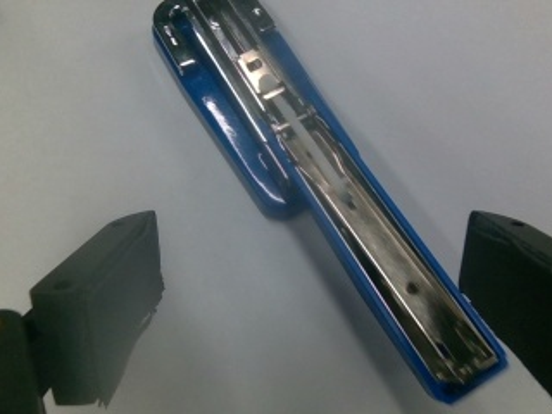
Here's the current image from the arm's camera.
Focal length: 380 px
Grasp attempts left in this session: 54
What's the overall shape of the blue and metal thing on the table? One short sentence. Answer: It is long and narrow with rounded ends on its blue parts.
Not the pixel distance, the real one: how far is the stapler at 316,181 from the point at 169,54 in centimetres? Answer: 10.6
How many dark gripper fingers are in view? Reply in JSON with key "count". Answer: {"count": 2}
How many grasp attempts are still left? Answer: 54 grasp attempts
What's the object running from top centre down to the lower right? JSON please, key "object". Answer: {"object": "stapler"}
